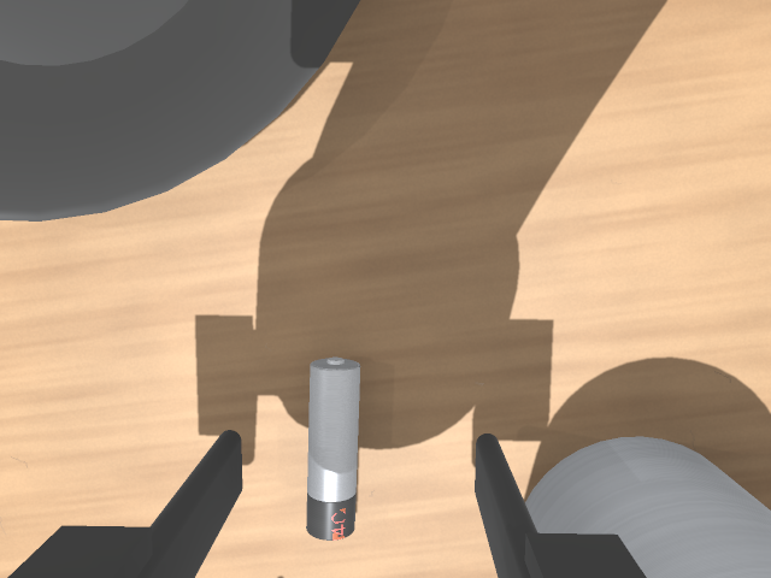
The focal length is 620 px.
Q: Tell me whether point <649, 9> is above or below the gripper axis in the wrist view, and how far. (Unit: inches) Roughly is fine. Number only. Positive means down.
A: -5
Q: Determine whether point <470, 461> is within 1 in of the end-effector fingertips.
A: no
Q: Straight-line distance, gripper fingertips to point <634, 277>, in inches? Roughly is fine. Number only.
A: 4
